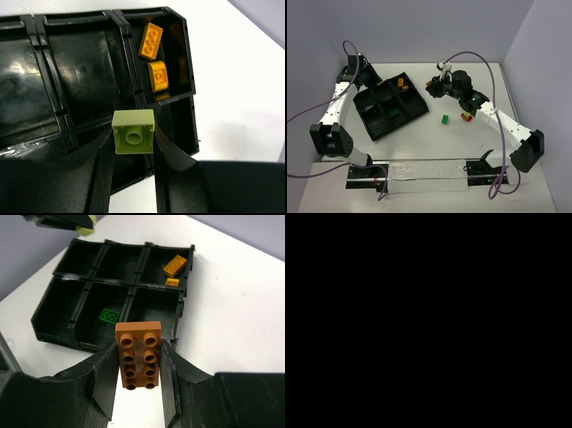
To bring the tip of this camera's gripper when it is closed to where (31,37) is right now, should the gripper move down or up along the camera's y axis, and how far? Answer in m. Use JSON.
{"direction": "up", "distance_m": 0.106}

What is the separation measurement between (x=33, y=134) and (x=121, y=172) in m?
0.197

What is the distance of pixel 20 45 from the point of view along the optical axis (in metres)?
0.272

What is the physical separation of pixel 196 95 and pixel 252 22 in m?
0.283

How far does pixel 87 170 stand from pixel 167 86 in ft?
1.067

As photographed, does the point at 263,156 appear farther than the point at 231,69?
Yes

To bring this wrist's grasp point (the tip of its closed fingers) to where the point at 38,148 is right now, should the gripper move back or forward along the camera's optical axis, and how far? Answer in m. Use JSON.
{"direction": "forward", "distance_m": 0.086}

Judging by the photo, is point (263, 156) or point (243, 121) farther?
point (263, 156)

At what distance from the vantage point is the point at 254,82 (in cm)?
54.5

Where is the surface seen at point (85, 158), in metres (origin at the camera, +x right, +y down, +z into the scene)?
(-0.025, 0.023, 0.077)

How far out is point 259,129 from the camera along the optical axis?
59.9 cm

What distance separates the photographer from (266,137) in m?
0.628

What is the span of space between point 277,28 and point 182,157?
61.4 cm

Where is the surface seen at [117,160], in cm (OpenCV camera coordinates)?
(-5.3, 11.7, 38.3)

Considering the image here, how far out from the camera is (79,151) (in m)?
0.090

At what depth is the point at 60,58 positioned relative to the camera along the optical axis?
300 mm

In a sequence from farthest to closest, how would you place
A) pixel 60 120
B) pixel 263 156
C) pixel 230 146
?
pixel 263 156 → pixel 230 146 → pixel 60 120

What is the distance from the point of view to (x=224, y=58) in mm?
471

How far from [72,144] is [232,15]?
49.9 centimetres

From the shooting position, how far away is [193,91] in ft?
1.115

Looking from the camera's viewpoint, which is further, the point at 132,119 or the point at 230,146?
the point at 230,146

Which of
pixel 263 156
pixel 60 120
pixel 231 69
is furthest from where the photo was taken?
pixel 263 156

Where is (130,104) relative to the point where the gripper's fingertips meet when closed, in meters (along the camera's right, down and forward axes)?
(-0.016, -0.023, 0.165)

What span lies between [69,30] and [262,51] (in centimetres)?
56.0

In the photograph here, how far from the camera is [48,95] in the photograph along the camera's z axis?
0.233 m

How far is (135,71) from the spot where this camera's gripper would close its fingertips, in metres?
0.153

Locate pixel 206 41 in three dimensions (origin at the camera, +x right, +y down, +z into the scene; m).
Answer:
(0.163, -0.167, 0.435)
